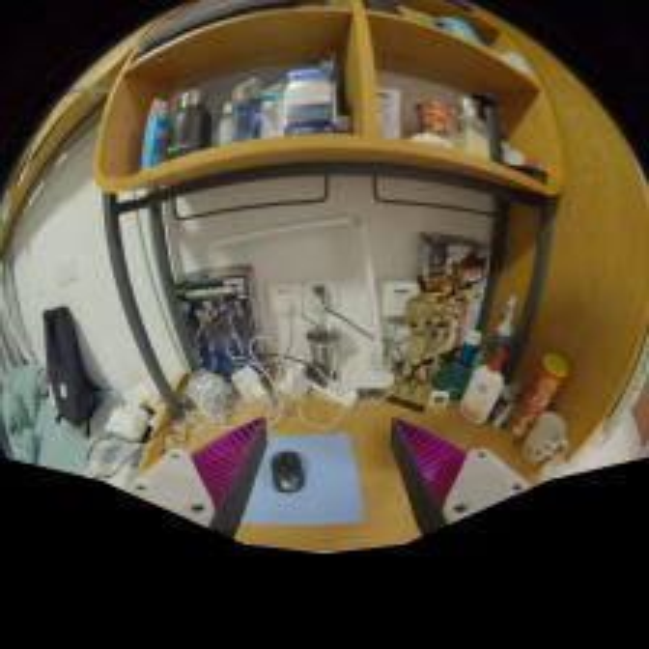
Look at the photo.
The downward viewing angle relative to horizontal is 31°.
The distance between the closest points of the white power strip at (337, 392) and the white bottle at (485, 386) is 24.9 cm.
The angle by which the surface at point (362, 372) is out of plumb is 87°.
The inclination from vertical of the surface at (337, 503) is 90°.
